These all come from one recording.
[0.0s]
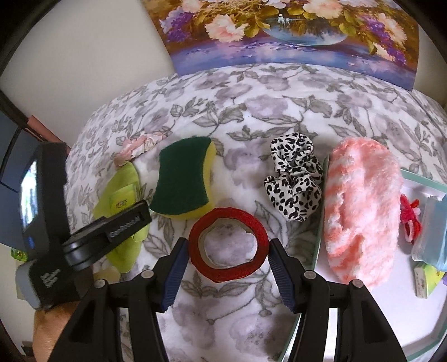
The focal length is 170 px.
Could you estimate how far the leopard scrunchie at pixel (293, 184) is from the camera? 141 mm.
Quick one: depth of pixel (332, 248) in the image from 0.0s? 104 mm.
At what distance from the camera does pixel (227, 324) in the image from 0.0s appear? 143 mm.
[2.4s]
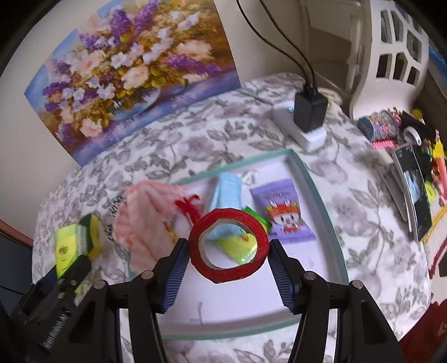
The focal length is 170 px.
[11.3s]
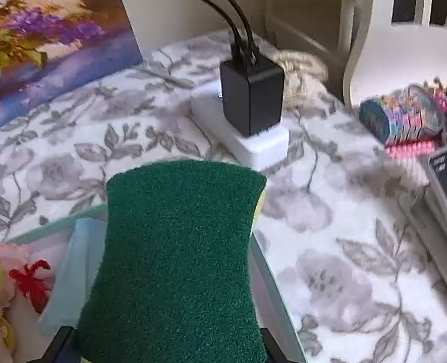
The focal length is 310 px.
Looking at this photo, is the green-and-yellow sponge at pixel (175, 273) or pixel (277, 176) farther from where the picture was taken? Pixel (277, 176).
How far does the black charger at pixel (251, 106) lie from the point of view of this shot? 249 mm.
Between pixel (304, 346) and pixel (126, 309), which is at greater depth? Pixel (304, 346).
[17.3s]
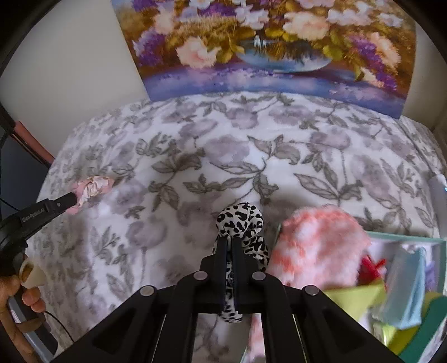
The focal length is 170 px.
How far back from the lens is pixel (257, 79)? 264 mm.
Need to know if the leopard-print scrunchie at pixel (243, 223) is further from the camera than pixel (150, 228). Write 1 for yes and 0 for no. 0
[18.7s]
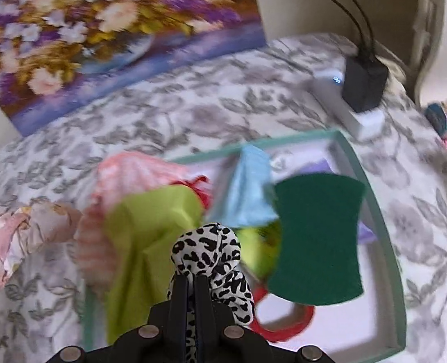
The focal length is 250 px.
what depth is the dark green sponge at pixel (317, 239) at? 172 mm.
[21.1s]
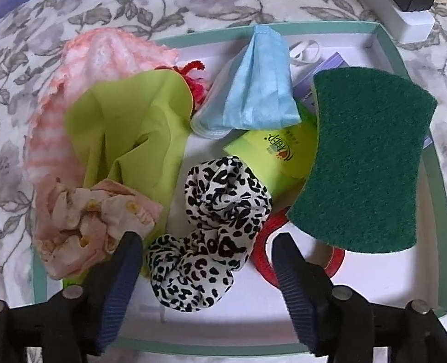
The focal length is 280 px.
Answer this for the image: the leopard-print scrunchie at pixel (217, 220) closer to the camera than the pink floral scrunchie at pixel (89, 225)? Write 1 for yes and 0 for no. 0
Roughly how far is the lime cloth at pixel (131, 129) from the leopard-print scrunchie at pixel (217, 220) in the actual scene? 82 mm.
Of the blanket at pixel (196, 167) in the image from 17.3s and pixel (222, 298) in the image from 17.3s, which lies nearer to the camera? Pixel (222, 298) in the image from 17.3s.
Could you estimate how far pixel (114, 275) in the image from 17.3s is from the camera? 187 mm.
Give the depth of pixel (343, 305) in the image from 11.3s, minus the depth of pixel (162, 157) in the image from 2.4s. -128 mm.
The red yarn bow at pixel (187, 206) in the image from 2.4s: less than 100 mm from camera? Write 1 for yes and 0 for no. 0
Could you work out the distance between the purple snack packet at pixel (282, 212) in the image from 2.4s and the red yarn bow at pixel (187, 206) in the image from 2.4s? 133 mm.
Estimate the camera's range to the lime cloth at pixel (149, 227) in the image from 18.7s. 218 mm.
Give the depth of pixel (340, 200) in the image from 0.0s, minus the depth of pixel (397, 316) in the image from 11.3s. -102 mm.
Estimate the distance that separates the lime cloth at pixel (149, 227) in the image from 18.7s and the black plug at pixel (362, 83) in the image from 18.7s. 273 mm.
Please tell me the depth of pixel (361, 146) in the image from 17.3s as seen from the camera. 195 mm.
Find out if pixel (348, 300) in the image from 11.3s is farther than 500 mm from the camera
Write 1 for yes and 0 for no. 0
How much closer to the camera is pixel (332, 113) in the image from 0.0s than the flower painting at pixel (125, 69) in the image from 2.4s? 87 mm.
